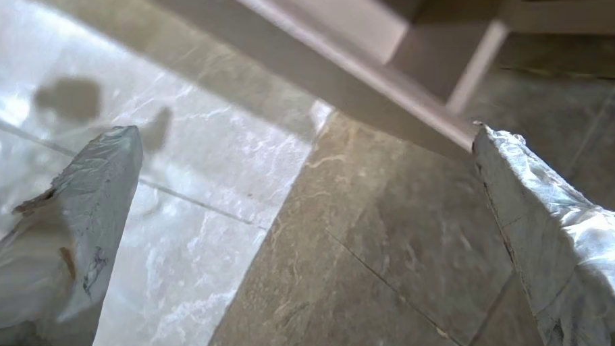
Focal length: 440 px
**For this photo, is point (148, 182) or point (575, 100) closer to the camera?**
point (575, 100)

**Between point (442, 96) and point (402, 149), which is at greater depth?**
point (402, 149)

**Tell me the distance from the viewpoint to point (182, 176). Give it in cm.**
68.6cm

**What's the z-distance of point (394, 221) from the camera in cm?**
56.1cm

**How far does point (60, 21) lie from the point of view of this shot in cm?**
54.8cm

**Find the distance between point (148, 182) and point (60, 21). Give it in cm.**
26.0cm

